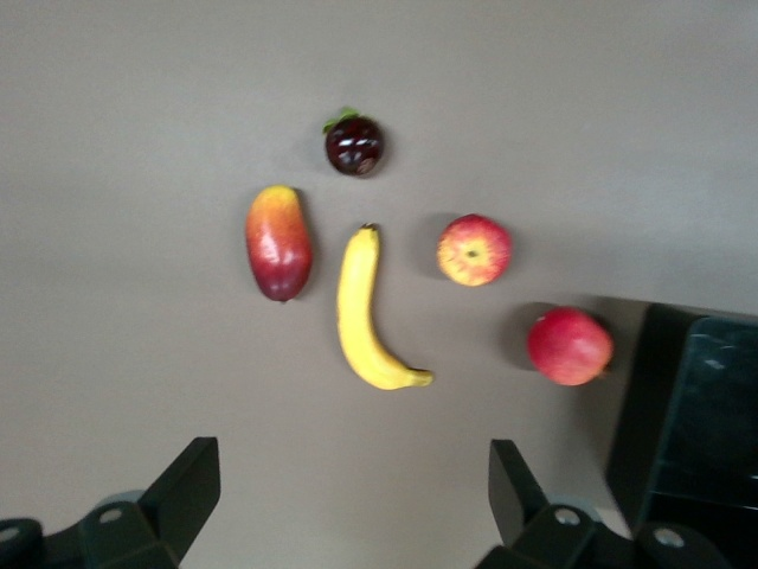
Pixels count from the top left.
5 inches forward along the gripper axis — would that still leave it short of the apple @ [474, 249]? Return a boolean.
Answer: True
Exercise: find the lateral displacement from the fingertips to the apple @ [474, 249]. Tell me briefly.
Answer: About 4 inches to the right.
How much more must the gripper move forward for its fingers to be level with the banana @ [361, 313]? Tell me briefly.
Answer: Roughly 13 inches ahead of the tips.
